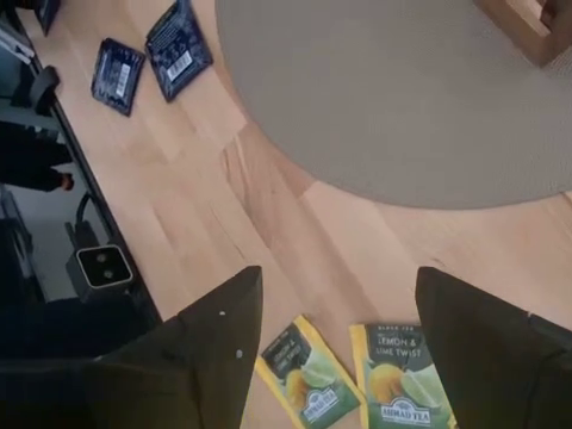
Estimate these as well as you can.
Estimate how far from the lens the surface at [272, 305] is.
1: 117.8 centimetres
2: 228.8 centimetres
3: 31.2 centimetres
4: 60.6 centimetres
-> 3
In this picture, how far from the camera is the surface at [243, 58]?
1: 332.7 centimetres
2: 152.5 centimetres
3: 32.0 centimetres
4: 69.9 centimetres
-> 3
The surface at [565, 286] is how far from the camera?
1: 12.7 centimetres
2: 20.2 centimetres
-> 2
Does the surface at [533, 224] fall at a range of less than 30 centimetres from the camera?
1: Yes
2: No
-> 1
Need the farther of the surface at [269, 94] and the surface at [536, 237] from the camera.
1: the surface at [536, 237]
2: the surface at [269, 94]
-> 2
From the camera, how far is the surface at [367, 165]?
1: 45.4 centimetres
2: 26.3 centimetres
-> 2
Report the point-to-point distance between the surface at [269, 94] and the surface at [533, 224].
1: 32.3 centimetres
2: 20.7 centimetres
-> 2
